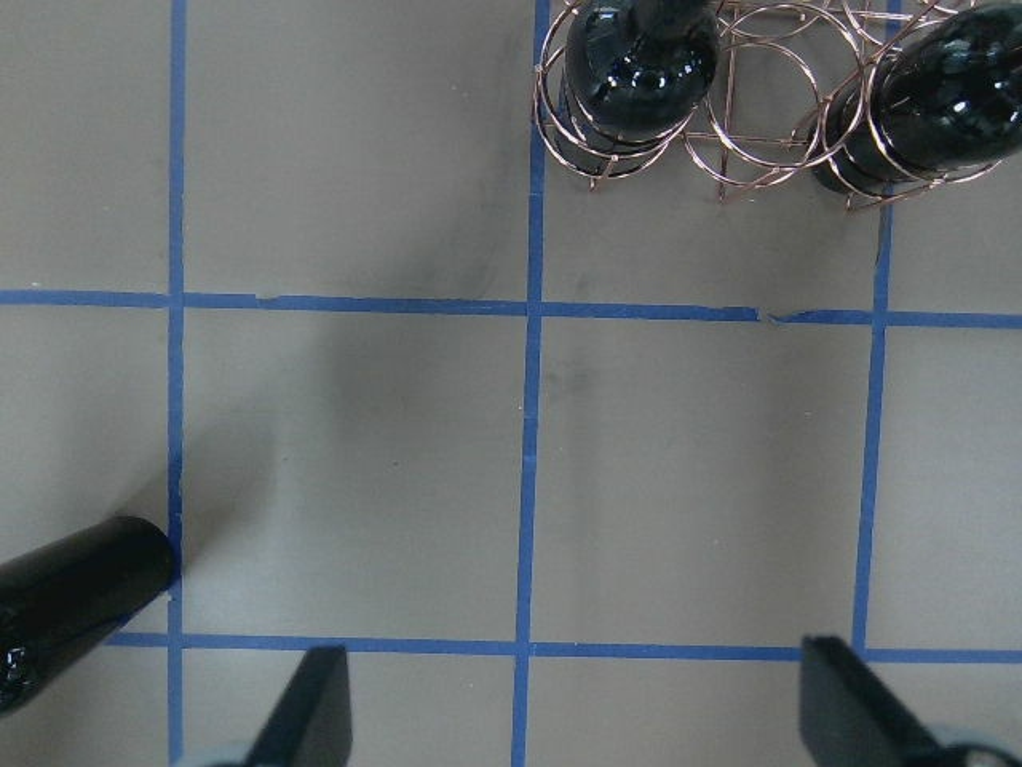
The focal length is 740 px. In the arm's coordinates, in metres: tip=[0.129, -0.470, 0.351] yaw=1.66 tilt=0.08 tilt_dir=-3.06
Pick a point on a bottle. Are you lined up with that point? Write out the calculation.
Bottle: pixel (946, 104)
Spot straight below the gripper: (534, 459)
Gap right in the image ≈ 0.190 m
Gap up in the image ≈ 0.183 m
Image right, in the arm's axes = (cos(yaw), sin(yaw)) = (cos(1.66), sin(1.66)) = (-0.089, 0.996)
Image up, in the arm's axes = (-sin(yaw), cos(yaw)) = (-0.996, -0.089)
Move = gap right · image right + gap up · image up = 0.190 · (-0.089, 0.996) + 0.183 · (-0.996, -0.089) = (-0.199, 0.173) m
New position = tip + move = (0.129, -0.470) + (-0.199, 0.173) = (-0.070, -0.297) m
Length of the move = √((-0.199)² + 0.173²) = 0.264 m
Lined up (within 0.02 m)? 0.264 ≥ 0.02, so no
